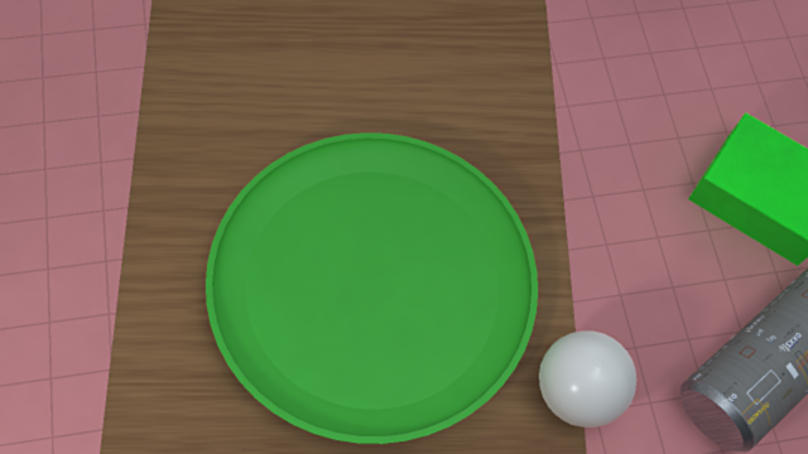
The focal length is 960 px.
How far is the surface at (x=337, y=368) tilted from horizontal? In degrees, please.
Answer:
0
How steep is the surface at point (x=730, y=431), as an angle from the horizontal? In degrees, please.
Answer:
90
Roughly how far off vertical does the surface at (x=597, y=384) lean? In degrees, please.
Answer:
69
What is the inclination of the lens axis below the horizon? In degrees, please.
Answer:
66
